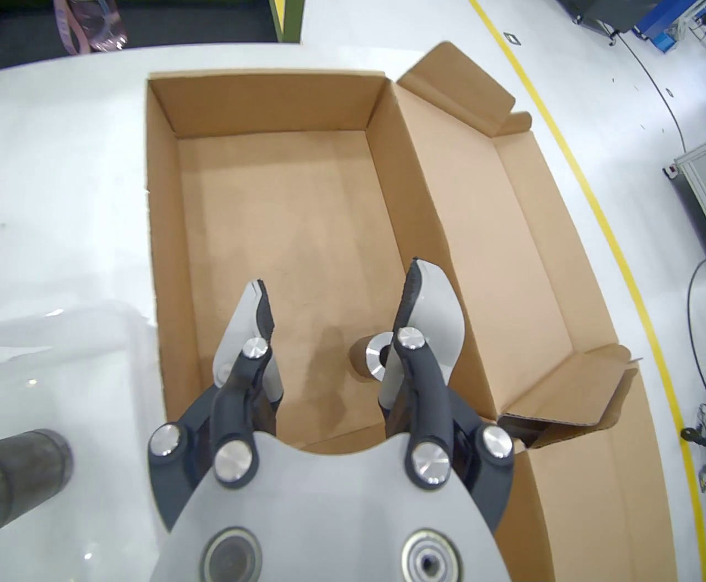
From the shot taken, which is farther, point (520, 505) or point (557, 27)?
point (557, 27)

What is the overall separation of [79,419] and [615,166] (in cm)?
252.2

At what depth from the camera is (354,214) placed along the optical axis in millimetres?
278

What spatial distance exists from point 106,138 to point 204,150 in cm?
9.7

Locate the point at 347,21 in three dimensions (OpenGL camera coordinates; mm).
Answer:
(16, 1305, -1259)

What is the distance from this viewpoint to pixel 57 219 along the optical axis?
8.74 inches

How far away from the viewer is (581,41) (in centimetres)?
198.7

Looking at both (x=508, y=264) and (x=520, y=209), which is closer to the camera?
(x=508, y=264)

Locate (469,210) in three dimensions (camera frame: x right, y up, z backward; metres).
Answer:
(0.119, 0.066, -0.249)

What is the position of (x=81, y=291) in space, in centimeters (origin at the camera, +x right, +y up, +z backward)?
(-22.3, -1.0, -21.3)

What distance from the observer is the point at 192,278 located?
22.9 centimetres

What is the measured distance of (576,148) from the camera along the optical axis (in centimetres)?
145.2

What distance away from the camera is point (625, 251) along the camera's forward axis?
1.341 m

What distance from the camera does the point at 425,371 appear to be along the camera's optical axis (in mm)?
78

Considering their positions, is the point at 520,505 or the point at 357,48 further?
the point at 357,48

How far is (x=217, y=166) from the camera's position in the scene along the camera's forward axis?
25.9 cm

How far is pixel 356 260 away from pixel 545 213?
0.282m

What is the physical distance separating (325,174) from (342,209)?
4.3 centimetres

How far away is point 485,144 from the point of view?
1.127 ft

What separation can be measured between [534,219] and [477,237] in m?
0.169

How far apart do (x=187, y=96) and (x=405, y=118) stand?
19.5 centimetres

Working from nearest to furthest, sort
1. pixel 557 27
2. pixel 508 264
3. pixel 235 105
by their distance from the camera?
pixel 235 105 → pixel 508 264 → pixel 557 27

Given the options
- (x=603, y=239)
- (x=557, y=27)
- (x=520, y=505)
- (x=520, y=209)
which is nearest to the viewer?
(x=520, y=505)
